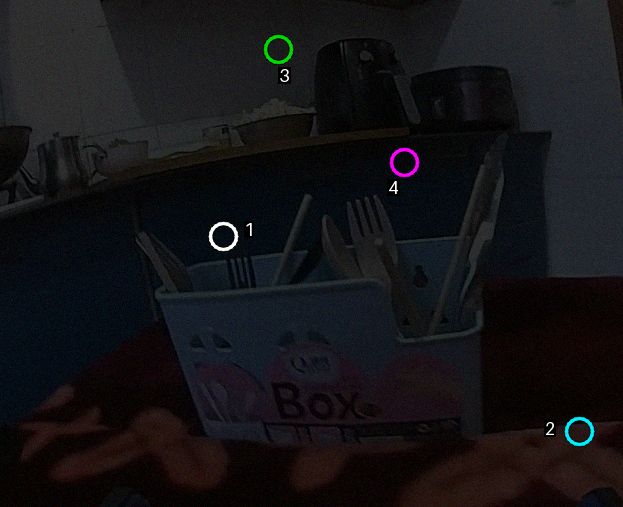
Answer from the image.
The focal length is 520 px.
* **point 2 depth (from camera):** 24 centimeters.
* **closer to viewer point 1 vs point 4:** Point 1.
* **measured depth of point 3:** 150 centimeters.
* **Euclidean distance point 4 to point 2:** 93 centimeters.
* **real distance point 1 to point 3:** 87 centimeters.
